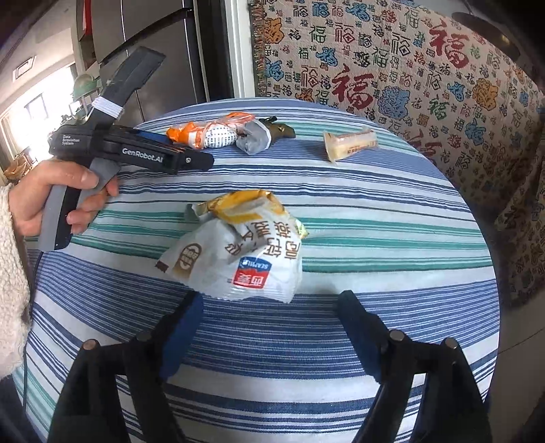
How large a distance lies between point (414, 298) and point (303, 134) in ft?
0.787

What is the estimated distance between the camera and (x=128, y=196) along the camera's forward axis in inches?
7.47

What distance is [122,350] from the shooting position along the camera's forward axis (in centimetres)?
5.7

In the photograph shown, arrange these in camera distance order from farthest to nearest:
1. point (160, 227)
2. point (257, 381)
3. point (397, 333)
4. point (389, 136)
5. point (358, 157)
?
1. point (389, 136)
2. point (358, 157)
3. point (160, 227)
4. point (257, 381)
5. point (397, 333)

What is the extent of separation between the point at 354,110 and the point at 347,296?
57.4cm

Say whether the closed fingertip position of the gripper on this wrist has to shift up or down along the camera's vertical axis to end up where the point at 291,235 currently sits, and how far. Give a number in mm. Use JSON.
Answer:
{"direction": "up", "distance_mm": 37}

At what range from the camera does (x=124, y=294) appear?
12.2 centimetres

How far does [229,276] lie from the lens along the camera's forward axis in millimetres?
90

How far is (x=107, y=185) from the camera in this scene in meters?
0.161

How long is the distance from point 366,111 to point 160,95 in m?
0.784

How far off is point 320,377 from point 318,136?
0.274 m

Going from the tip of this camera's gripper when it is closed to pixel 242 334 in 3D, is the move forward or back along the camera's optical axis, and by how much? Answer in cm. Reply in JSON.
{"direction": "back", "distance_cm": 2.1}

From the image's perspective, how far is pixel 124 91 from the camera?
0.104 metres

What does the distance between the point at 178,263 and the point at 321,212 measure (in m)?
0.116

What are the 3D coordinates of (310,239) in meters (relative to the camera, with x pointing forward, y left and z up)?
(0.150, -0.030, -0.002)

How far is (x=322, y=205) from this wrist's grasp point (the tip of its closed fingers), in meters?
0.087

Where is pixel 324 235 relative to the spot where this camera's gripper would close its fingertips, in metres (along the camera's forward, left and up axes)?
(0.022, -0.039, 0.037)

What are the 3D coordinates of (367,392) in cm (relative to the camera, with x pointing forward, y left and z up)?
(8.2, -5.4, -8.6)

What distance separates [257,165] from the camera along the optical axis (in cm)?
21.0

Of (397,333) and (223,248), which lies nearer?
(397,333)

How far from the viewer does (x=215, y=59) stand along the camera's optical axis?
45.1 cm

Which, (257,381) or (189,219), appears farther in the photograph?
(189,219)

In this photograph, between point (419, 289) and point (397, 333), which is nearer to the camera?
point (397, 333)

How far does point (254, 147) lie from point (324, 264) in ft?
0.488

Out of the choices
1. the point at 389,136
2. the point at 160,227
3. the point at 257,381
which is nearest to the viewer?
the point at 257,381

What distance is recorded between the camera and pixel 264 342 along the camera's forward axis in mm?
106

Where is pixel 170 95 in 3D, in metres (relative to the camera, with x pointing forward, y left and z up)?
(0.629, 0.393, 0.557)
